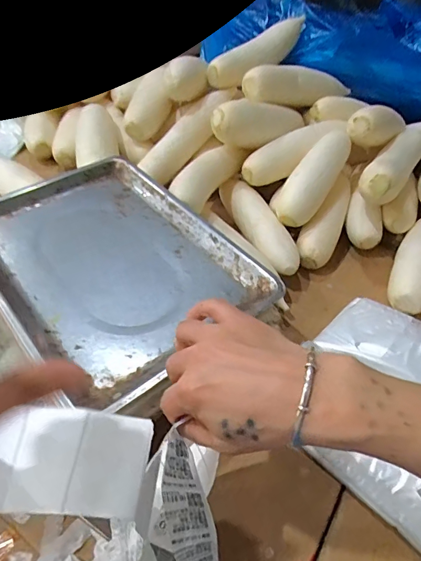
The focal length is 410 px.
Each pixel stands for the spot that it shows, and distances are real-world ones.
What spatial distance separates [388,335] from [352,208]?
213 millimetres

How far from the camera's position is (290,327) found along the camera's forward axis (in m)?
0.545

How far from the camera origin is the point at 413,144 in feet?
2.089

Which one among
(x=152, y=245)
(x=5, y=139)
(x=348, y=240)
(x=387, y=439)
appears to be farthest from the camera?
(x=5, y=139)

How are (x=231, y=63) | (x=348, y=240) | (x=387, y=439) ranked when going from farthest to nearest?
(x=231, y=63) → (x=348, y=240) → (x=387, y=439)

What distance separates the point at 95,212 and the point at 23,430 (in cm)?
32.9

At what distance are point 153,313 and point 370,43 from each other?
68.5 centimetres

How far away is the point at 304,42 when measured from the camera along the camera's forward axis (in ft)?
2.495

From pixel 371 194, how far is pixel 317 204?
0.240ft

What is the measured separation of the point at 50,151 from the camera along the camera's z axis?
2.475ft

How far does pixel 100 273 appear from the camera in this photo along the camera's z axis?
461 millimetres

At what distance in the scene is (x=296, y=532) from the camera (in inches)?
15.16

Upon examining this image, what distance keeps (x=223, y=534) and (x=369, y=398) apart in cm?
25.5

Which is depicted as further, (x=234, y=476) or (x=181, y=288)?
(x=181, y=288)

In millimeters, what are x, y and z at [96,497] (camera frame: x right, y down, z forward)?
(-66, 125, 235)

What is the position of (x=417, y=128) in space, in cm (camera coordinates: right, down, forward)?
(34.7, -25.5, 68.7)

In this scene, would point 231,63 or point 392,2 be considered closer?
point 231,63

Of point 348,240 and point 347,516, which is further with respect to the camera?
point 348,240

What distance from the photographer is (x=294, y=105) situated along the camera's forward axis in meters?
0.714

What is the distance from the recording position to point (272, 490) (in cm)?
40.1

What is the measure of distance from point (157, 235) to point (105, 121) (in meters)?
0.334

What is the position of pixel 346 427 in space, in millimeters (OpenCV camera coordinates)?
(70, 76, 212)

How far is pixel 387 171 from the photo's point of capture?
1.775 feet
